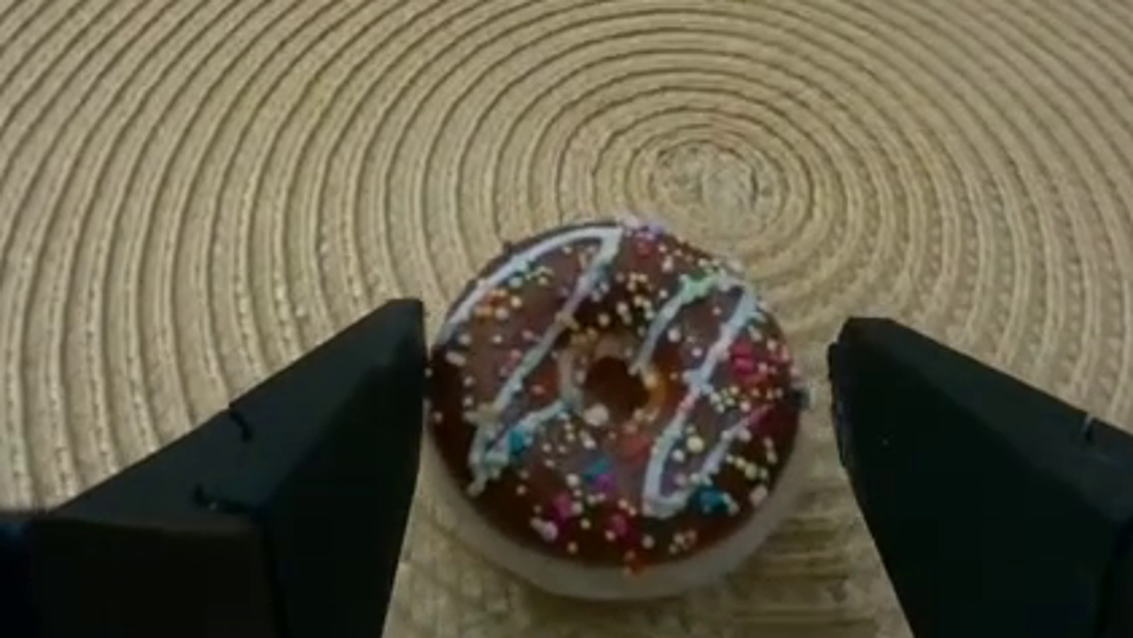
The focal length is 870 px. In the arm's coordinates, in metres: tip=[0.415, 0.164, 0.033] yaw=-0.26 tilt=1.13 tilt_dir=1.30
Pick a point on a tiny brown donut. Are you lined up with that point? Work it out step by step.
Tiny brown donut: pixel (614, 386)
Spot straight below the gripper: (639, 343)
Error right in the image ≈ -0.003 m
Error up in the image ≈ -0.005 m
Image right, in the arm's axes = (cos(yaw), sin(yaw)) = (cos(-0.26), sin(-0.26)) = (0.966, -0.257)
Image up, in the arm's axes = (-sin(yaw), cos(yaw)) = (0.257, 0.966)
Move = error right × image right + error up × image up = -0.003 × (0.966, -0.257) + (-0.005) × (0.257, 0.966) = (-0.004, -0.004) m
Goal = tip + move = (0.415, 0.164) + (-0.004, -0.004) = (0.411, 0.160) m
Distance to move = √((-0.004)² + (-0.004)²) = 0.006 m
Lined up (within 0.02 m)? 0.006 < 0.02, so yes
